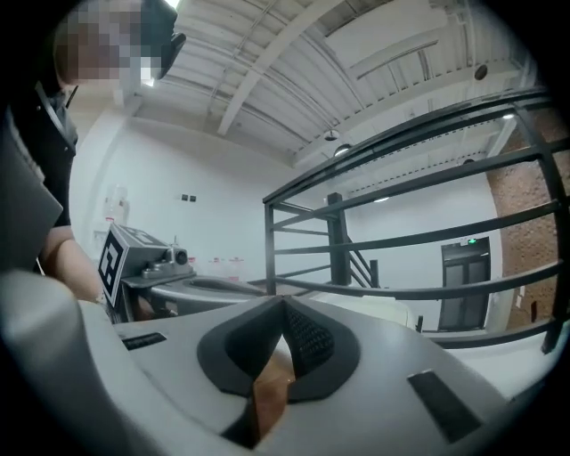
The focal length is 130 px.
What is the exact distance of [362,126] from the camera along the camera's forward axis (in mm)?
2218

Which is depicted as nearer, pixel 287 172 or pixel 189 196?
pixel 189 196

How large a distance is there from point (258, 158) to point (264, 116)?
944mm

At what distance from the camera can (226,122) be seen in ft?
6.856

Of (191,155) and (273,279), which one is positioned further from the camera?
(191,155)

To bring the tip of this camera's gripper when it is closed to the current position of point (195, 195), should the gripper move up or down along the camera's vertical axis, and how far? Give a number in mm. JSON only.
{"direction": "up", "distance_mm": 574}

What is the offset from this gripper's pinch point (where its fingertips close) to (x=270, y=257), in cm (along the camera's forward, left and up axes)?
(91.8, 10.1, -19.5)

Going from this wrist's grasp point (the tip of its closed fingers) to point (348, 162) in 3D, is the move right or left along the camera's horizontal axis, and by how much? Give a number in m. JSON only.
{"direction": "right", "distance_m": 0.309}

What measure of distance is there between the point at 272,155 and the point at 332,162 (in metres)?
3.034

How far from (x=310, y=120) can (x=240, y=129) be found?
1.579 m

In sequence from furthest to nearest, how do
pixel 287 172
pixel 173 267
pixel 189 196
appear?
pixel 287 172
pixel 189 196
pixel 173 267

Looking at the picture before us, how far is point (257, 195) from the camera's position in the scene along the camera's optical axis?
2801 millimetres

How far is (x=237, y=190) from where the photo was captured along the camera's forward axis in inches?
99.93

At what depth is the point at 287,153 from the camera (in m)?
3.547

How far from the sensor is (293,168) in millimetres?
3621

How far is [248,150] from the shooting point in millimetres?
2828

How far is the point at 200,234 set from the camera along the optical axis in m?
2.006

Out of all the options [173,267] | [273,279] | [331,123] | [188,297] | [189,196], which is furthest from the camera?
[331,123]

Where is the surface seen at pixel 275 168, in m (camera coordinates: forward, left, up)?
(3.234, 0.216, 1.434)

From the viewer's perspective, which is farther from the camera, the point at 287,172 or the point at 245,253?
the point at 287,172

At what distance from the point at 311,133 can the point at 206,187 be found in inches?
105.02

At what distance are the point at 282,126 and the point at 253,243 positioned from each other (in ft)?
8.655

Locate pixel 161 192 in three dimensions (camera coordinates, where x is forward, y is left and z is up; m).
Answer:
(1.699, 1.971, 0.532)

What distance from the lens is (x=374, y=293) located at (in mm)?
461

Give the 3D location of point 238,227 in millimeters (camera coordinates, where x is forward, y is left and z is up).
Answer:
(2425, 851, -31)

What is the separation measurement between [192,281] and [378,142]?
2.370 feet

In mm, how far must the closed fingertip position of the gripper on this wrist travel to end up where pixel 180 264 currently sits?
123
